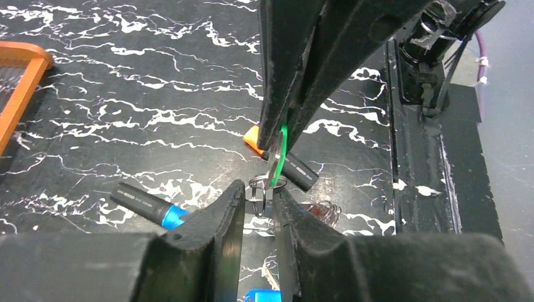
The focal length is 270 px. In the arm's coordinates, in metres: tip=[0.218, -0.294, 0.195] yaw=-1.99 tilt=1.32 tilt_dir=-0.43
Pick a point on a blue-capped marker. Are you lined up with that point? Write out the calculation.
Blue-capped marker: at (140, 201)
Going straight down, the gripper lands at: (252, 236)
Offset right in the image ≈ -0.128 m
Offset up in the image ≈ 0.035 m
Image right, in the arm's axes = (cos(yaw), sin(yaw)) = (cos(-1.99), sin(-1.99)) = (-0.407, -0.913)
Image up, in the arm's axes = (-sin(yaw), cos(yaw)) = (0.913, -0.407)
Move = offset right × image right + offset up × image up = -0.128 × (-0.407, -0.913) + 0.035 × (0.913, -0.407) = (0.084, 0.103) m
Goal = tip + move = (0.218, -0.294) + (0.084, 0.103) = (0.302, -0.191) m
Distance to move = √(0.084² + 0.103²) = 0.133 m
Lined up (within 0.02 m)? 0.133 ≥ 0.02, so no
